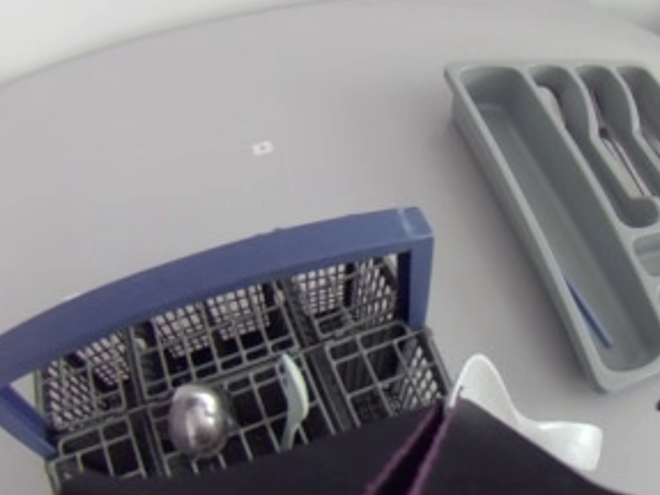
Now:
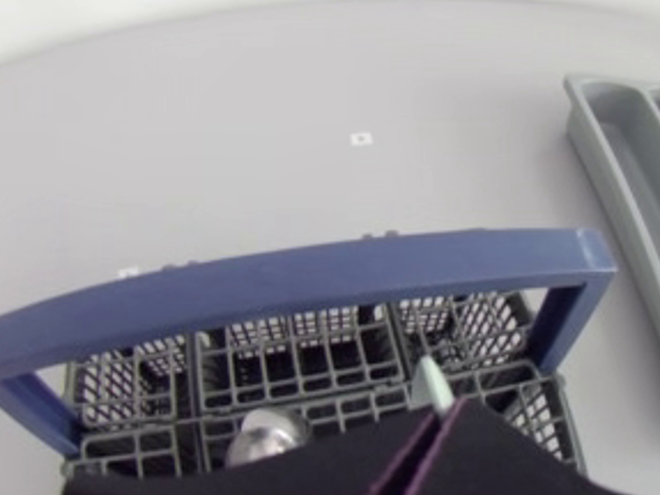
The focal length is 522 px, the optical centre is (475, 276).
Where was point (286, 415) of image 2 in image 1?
[210, 389]
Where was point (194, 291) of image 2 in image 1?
[120, 298]
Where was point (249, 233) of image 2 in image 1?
[172, 246]
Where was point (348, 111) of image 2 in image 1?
[250, 122]
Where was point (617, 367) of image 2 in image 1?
[511, 326]
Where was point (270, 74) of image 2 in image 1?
[177, 96]
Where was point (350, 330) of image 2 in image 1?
[251, 315]
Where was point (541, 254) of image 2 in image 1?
[368, 231]
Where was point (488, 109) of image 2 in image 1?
[378, 103]
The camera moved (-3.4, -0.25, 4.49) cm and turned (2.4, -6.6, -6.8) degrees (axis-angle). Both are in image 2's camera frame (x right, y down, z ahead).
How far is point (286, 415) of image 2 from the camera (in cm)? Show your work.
Same point in image 1: (210, 389)
Lens distortion: too large to triangulate
Depth by eye ≈ 17.8 cm
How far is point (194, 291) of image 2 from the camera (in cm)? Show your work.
Same point in image 1: (120, 298)
Lens distortion: too large to triangulate
Depth by eye ≈ 11.5 cm
